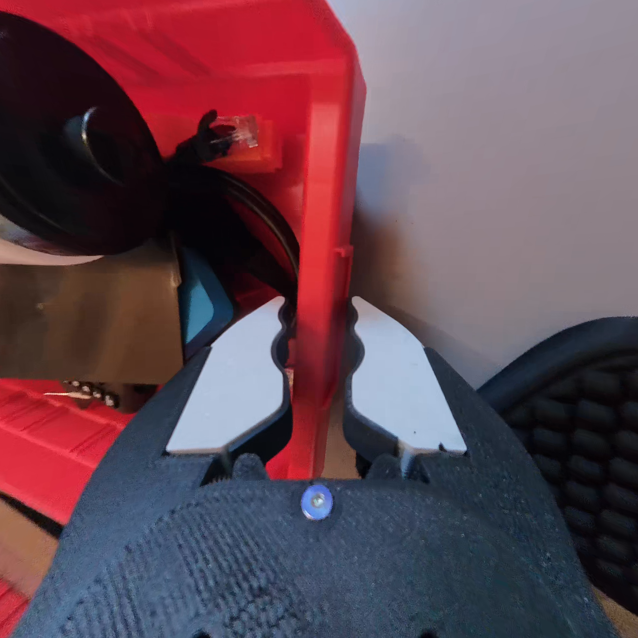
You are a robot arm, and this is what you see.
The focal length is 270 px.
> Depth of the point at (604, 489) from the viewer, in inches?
5.2
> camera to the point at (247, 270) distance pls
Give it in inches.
5.8
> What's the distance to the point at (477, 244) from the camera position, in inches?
5.3
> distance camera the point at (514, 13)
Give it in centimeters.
10.7
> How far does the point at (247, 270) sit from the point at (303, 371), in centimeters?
6.4
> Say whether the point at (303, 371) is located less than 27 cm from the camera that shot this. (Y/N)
Y
